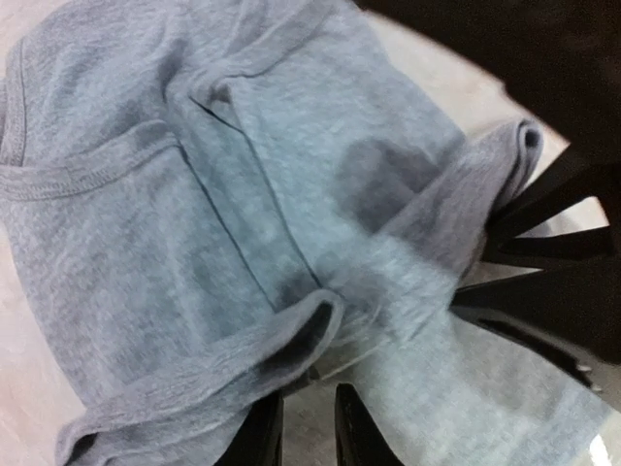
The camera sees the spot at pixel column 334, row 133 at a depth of 0.131m.
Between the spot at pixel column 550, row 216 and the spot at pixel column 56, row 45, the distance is 0.260m.
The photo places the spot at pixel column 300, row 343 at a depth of 0.109m.
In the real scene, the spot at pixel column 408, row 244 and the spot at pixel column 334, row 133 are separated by 0.054m, point to point.
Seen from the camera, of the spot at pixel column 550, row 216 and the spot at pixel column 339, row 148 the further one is the spot at pixel column 339, row 148.
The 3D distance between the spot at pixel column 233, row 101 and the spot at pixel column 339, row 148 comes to 0.049m.
